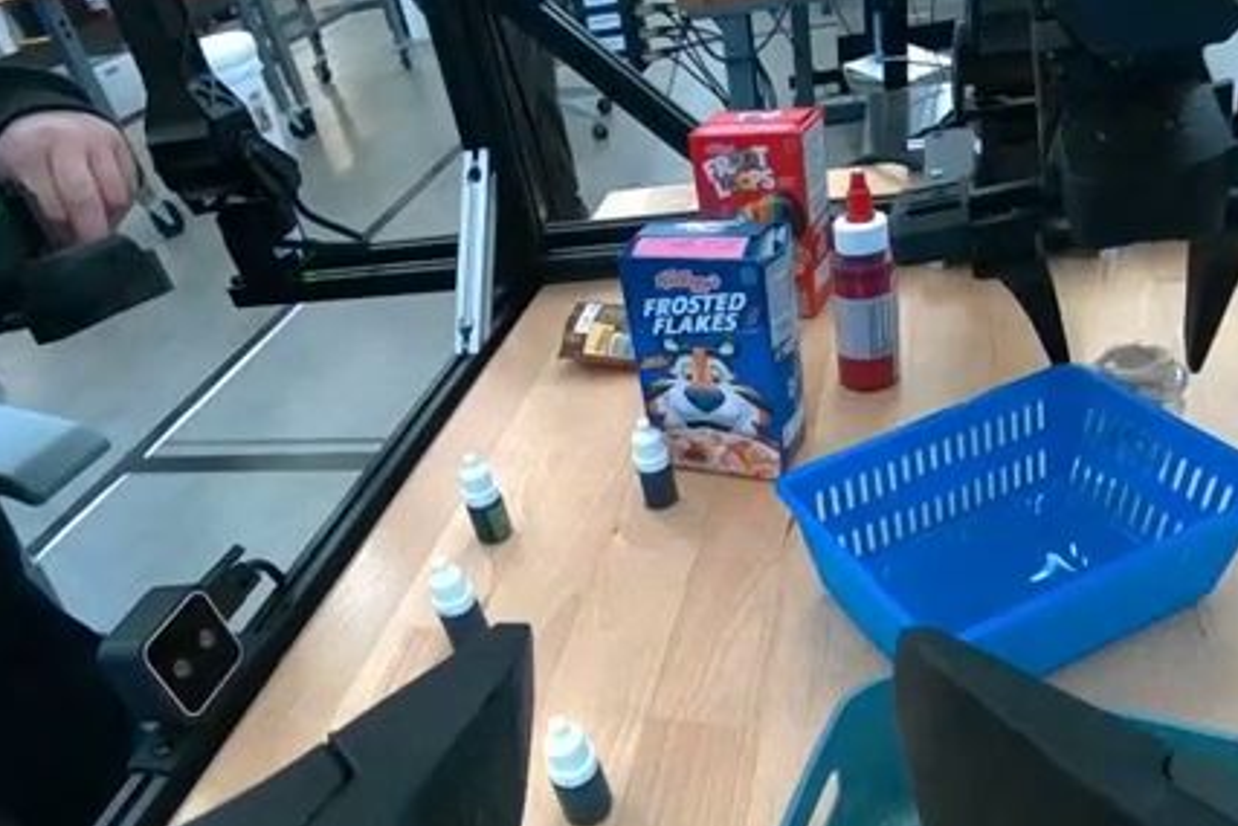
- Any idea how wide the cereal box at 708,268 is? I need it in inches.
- 3.1in
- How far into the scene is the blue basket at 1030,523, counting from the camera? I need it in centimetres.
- 42.1cm
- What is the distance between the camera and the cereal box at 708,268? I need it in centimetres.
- 42.5cm
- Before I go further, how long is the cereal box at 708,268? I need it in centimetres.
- 12.7cm
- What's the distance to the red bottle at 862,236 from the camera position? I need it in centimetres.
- 47.8cm
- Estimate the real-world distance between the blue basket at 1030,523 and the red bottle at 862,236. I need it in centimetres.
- 16.8cm
